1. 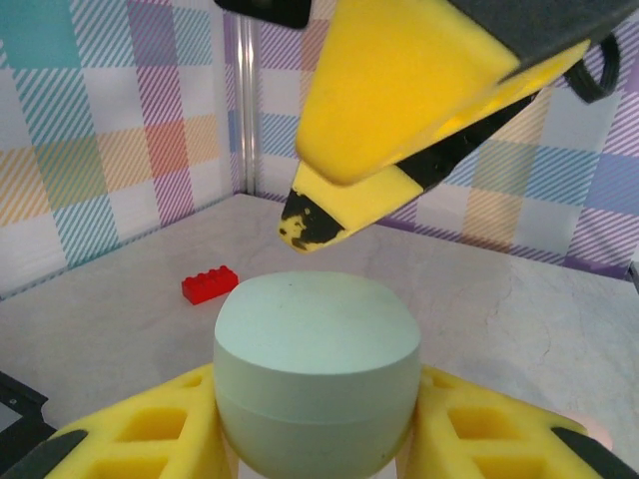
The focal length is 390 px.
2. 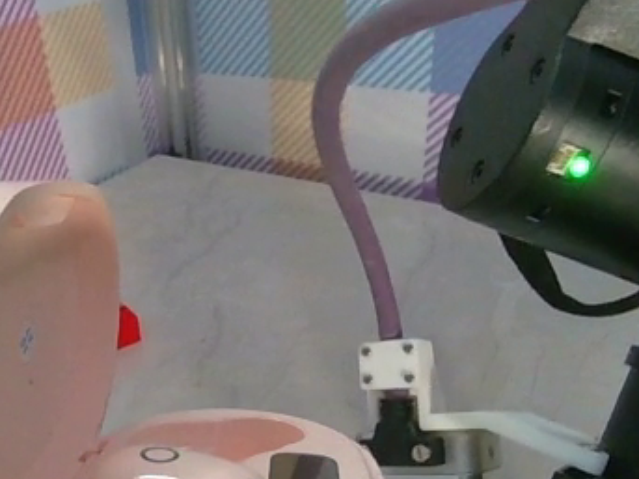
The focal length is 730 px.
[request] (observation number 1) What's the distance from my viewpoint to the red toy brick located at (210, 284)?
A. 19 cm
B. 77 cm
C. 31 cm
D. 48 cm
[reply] D
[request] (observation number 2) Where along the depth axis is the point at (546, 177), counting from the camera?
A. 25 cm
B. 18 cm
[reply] B
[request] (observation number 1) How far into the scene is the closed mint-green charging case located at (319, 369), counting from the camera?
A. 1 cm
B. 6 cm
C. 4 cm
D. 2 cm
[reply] B
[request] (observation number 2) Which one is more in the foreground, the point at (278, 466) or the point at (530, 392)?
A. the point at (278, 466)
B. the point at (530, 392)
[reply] A
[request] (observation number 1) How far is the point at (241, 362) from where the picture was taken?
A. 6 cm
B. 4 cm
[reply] A
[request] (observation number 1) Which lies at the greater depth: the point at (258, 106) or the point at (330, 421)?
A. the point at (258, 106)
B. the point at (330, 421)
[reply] A
